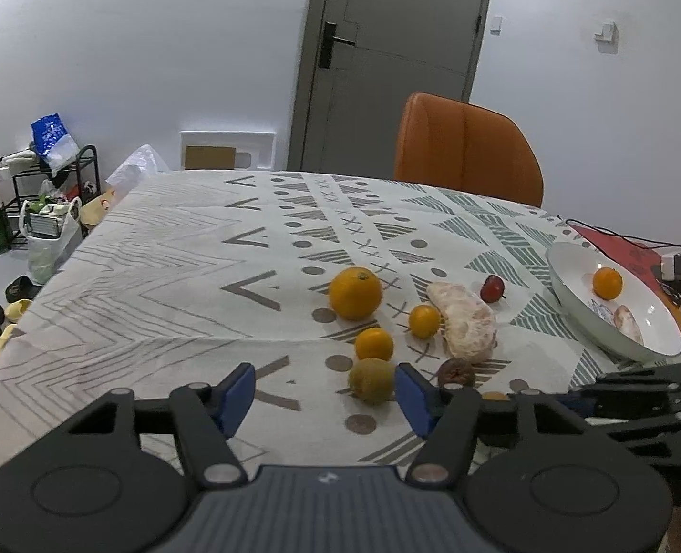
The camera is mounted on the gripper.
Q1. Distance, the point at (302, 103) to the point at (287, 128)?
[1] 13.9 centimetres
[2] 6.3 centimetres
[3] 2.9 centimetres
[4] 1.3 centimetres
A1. [1]

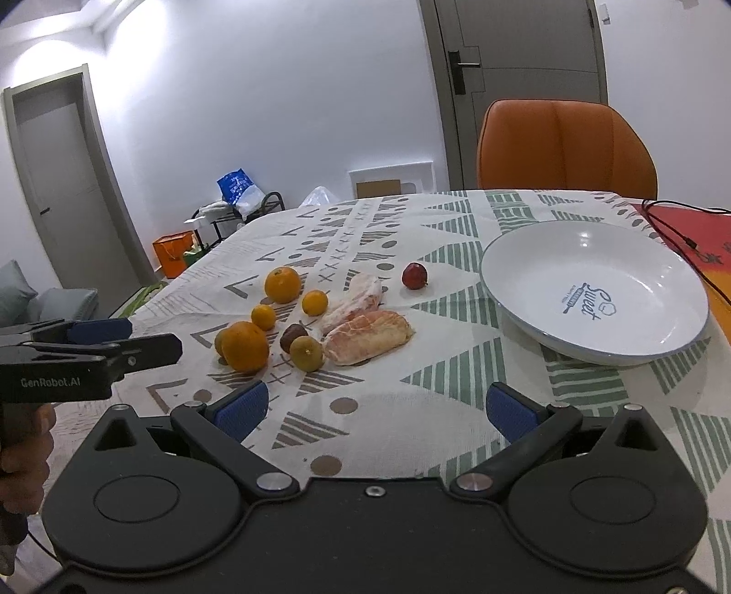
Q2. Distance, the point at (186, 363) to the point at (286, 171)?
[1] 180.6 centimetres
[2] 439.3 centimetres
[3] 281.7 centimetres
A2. [1]

